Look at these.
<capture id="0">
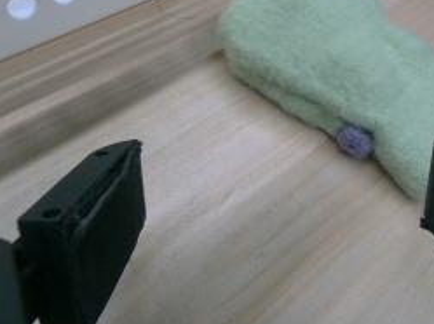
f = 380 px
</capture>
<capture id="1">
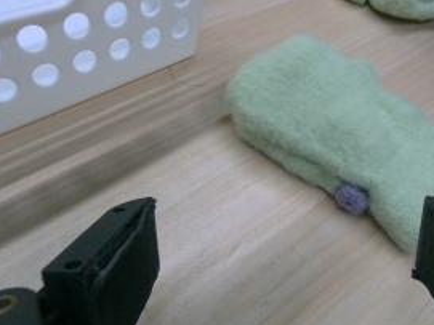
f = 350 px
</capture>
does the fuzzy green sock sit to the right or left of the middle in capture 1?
Right.

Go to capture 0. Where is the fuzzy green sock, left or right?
Right.

